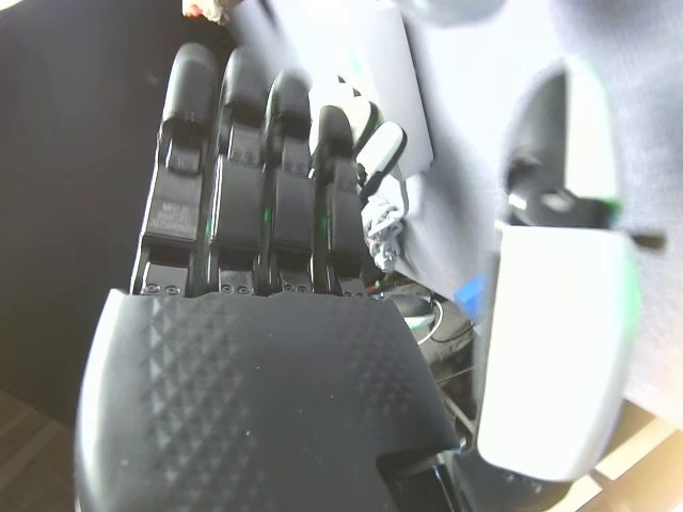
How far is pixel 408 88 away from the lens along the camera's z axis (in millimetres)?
229

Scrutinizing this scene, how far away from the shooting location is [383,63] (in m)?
0.213

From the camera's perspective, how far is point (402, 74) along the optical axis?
0.222 meters

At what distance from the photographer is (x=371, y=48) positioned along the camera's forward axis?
0.669ft

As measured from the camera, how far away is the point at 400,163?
10.10 inches

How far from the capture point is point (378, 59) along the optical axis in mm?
209
